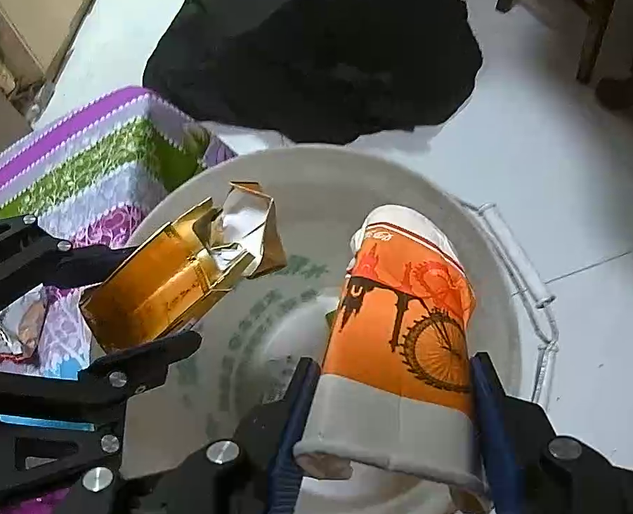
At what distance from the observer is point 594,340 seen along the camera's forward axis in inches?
26.42

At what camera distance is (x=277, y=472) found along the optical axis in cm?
7.7

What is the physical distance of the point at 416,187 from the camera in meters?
0.24

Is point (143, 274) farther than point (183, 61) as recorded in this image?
No

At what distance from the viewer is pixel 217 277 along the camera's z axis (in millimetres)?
190

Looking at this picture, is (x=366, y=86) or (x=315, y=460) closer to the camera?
(x=315, y=460)

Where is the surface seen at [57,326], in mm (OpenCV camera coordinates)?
(-232, 58, 327)

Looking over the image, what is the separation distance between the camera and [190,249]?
19.5 centimetres

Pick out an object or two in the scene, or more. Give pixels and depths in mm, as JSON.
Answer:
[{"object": "pack", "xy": [167, 286], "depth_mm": 190}, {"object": "bucket", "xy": [504, 306], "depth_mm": 196}]

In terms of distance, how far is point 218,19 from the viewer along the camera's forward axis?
0.96m

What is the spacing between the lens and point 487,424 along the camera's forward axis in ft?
0.28

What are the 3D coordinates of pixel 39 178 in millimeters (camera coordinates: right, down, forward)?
(-330, -91, 423)

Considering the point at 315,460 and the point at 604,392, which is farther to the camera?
the point at 604,392

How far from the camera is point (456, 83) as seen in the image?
972mm

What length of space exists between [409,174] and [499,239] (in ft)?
0.20

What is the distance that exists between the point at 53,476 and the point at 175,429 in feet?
0.58

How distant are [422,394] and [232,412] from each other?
0.31 meters

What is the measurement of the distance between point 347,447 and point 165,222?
22.1cm
